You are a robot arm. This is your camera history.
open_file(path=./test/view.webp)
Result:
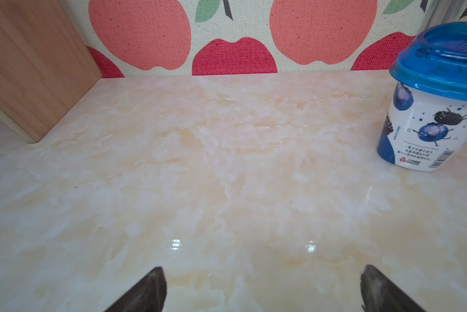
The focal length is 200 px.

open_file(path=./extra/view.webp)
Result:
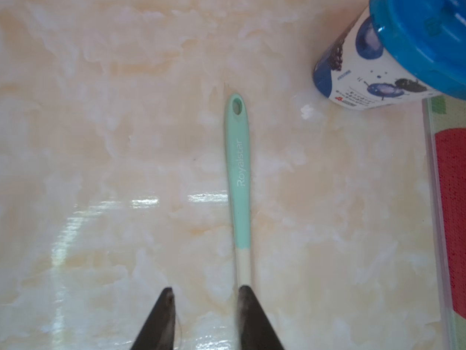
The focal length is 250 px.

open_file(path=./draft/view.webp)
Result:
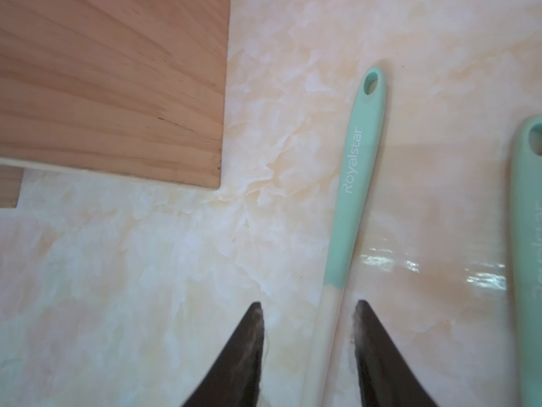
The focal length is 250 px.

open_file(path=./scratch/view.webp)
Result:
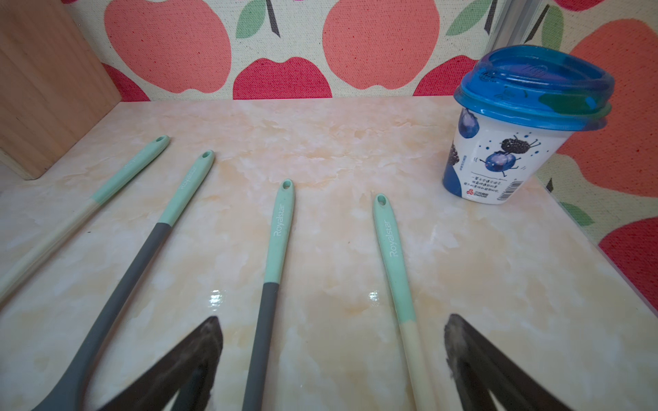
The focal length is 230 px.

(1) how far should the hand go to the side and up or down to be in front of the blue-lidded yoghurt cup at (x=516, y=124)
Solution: right by 13.9 cm and up by 5.6 cm
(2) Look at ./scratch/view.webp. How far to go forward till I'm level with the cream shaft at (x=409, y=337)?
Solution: about 3.5 cm
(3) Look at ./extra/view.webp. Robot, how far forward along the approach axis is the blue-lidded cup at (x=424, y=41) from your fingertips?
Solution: about 7.5 cm
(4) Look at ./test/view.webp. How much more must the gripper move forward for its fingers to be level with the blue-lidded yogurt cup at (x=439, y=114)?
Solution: about 11.1 cm
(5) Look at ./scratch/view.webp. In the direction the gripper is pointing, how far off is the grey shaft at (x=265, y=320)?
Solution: about 4.1 cm
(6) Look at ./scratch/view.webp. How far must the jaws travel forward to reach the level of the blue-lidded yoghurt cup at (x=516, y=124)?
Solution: about 11.7 cm
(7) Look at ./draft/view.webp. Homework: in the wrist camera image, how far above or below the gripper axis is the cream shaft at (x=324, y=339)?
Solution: down by 4.9 cm
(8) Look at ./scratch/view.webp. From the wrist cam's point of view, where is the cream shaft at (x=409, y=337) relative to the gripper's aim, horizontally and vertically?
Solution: right by 5.1 cm and down by 5.6 cm
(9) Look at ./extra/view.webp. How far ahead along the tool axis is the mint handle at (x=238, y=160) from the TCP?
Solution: about 12.2 cm
